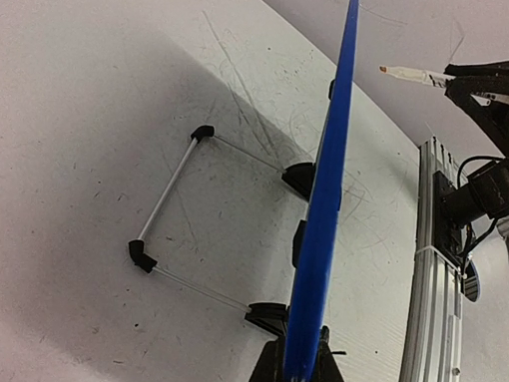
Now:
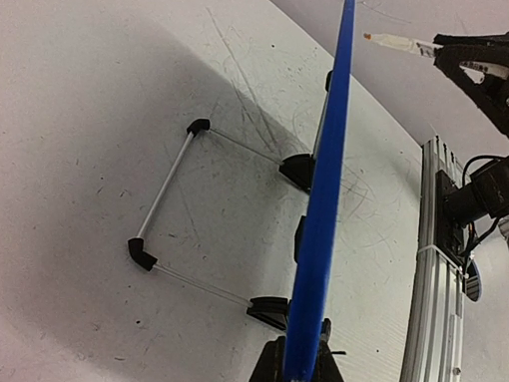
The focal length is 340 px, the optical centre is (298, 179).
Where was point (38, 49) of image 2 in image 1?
[35, 53]
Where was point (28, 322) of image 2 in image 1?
[27, 326]
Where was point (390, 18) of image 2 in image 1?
[386, 19]
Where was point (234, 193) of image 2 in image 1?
[231, 196]
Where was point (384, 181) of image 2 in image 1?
[382, 182]
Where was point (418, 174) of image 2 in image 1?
[416, 175]
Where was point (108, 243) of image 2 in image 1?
[106, 247]
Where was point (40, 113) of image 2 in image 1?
[37, 117]
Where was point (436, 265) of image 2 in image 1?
[434, 266]
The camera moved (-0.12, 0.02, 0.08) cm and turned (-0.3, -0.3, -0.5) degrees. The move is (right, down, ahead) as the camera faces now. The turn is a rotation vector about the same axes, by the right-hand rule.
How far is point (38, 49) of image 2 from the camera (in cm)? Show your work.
Match in image 1: (35, 53)
Lens distortion: too large to triangulate
Estimated depth: about 23.9 cm
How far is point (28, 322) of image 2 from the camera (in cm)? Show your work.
Match in image 1: (27, 326)
Lens distortion: too large to triangulate
Estimated depth: about 15.2 cm
